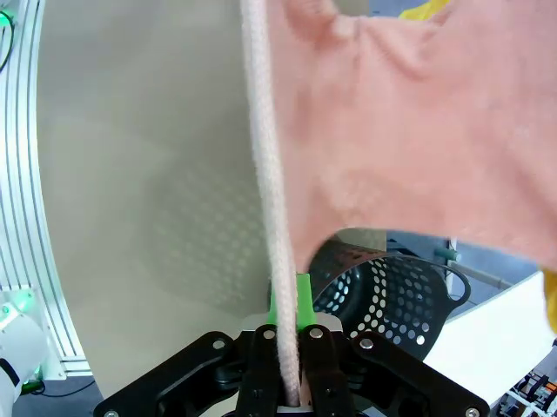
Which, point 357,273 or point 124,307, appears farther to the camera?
point 357,273

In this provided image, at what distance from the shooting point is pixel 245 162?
48.7cm

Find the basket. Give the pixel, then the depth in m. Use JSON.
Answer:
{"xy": [392, 295], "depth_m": 0.512}

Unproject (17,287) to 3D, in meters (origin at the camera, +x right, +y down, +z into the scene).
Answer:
(-0.576, 0.161, 0.507)

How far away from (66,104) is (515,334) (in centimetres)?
143.1

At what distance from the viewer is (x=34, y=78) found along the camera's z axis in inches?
18.28

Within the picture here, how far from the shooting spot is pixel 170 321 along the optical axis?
0.490 m

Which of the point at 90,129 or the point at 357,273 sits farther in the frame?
the point at 357,273

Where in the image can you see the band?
[270,217]

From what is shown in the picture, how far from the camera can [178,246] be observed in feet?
1.566

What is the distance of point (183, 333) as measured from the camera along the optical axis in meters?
0.500

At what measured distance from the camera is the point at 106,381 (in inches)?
18.43

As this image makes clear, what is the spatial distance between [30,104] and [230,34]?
43.5cm

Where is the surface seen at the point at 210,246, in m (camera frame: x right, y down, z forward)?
(-0.110, 0.050, 0.492)

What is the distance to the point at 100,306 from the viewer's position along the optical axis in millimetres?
450

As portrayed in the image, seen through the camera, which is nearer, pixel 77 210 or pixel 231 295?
pixel 77 210

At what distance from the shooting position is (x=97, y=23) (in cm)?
37.8

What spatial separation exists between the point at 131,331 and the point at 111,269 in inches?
4.52

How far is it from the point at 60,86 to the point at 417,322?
2.235 ft
